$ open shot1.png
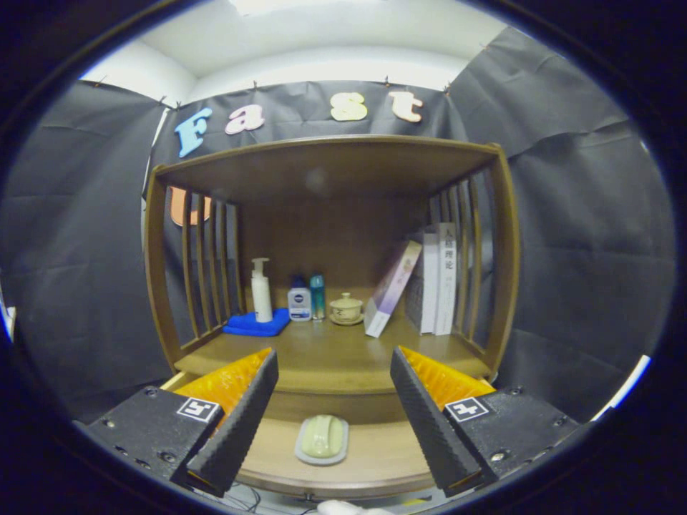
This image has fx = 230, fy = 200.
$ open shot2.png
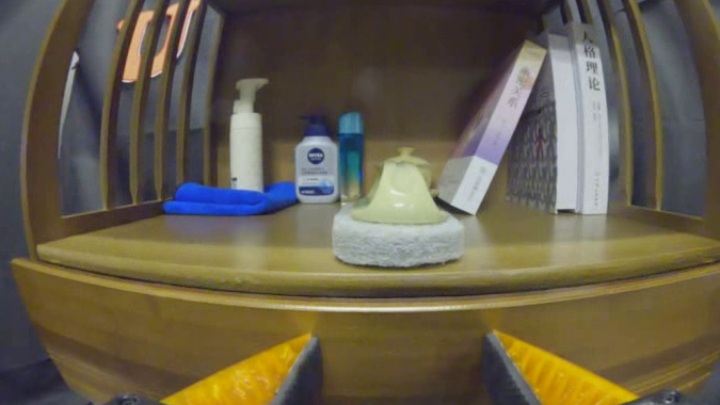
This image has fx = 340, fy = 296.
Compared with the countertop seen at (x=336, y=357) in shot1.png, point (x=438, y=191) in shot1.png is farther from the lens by 13.1 cm.
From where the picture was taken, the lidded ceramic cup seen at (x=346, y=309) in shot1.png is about 53.1 cm away.
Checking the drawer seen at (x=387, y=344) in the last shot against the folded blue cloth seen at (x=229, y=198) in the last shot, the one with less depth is the drawer.
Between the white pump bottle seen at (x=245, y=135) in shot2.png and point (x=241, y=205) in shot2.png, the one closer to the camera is point (x=241, y=205) in shot2.png.
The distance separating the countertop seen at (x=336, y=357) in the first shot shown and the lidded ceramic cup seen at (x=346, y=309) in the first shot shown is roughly 17.2 cm.
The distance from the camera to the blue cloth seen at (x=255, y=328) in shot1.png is 47.4 cm.
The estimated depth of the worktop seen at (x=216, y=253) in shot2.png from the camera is 19.6 cm.
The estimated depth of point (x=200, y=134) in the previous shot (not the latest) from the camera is 94.4 cm.
